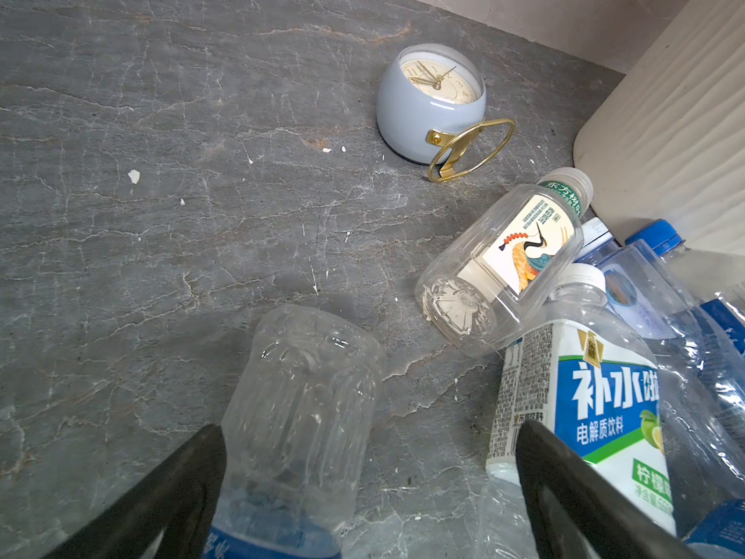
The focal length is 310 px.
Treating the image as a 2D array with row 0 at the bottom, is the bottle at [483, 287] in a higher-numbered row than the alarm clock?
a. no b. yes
a
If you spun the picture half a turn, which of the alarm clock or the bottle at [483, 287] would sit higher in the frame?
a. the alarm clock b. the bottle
b
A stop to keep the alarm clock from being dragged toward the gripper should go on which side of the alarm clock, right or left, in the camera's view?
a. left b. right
a
